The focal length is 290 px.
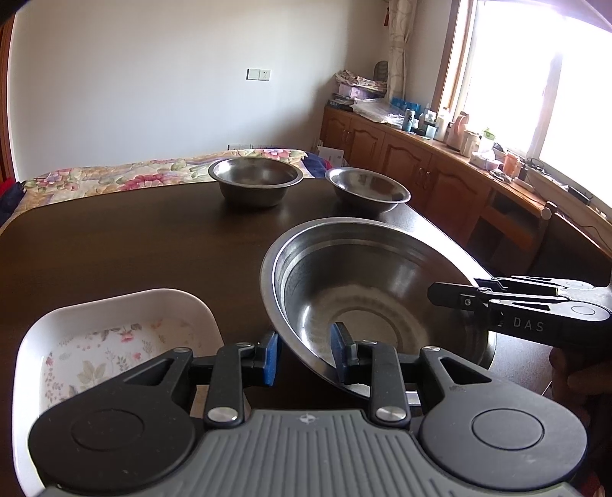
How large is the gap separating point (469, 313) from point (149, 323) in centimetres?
24.0

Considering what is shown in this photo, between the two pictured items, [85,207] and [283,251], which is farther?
[85,207]

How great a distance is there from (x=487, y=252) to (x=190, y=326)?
1.420 m

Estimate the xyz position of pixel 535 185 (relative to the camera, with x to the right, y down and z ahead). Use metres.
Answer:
(1.144, -0.427, 1.091)

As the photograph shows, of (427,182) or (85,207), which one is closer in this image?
(85,207)

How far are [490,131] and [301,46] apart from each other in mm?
1413

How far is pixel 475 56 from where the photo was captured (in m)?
1.260

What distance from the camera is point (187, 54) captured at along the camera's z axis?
52.89 inches

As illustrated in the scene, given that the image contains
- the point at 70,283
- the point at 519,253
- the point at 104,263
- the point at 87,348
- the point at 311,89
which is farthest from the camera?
the point at 311,89

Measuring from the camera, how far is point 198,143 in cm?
179.3

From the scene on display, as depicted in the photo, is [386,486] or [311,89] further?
[311,89]

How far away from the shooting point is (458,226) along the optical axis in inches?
48.48

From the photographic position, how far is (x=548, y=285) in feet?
0.560

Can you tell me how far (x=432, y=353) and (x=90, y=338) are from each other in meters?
0.229

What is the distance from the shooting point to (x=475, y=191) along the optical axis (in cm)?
111.5

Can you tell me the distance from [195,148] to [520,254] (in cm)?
208.6

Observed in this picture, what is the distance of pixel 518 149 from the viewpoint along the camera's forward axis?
49.08 inches

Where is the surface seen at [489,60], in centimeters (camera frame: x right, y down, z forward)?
(113.6, -133.2, 119.0)

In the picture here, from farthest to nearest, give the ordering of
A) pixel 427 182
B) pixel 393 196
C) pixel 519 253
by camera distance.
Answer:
1. pixel 427 182
2. pixel 519 253
3. pixel 393 196

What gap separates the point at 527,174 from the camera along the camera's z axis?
110.5 centimetres

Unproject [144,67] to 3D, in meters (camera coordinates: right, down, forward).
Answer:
(-1.071, -1.299, 1.260)

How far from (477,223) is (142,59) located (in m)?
2.153

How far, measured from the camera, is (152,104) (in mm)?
1454
